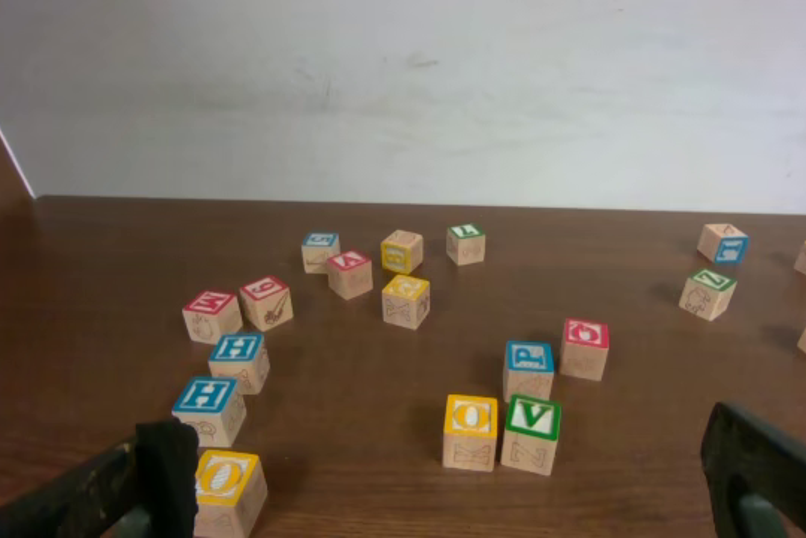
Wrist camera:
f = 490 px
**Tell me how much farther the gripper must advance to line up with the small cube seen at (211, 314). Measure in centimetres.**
23.9 centimetres

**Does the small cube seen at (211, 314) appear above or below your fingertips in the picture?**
Above

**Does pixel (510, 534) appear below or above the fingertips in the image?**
Below

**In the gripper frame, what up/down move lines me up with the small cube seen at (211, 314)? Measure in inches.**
4.6 inches down

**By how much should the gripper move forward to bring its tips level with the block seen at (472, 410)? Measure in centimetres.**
14.9 centimetres

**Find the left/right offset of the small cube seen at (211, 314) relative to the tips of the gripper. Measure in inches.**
6.6 inches left

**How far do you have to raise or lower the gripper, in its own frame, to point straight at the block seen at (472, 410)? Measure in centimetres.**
12.7 centimetres down

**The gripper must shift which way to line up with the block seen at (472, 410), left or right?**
Right

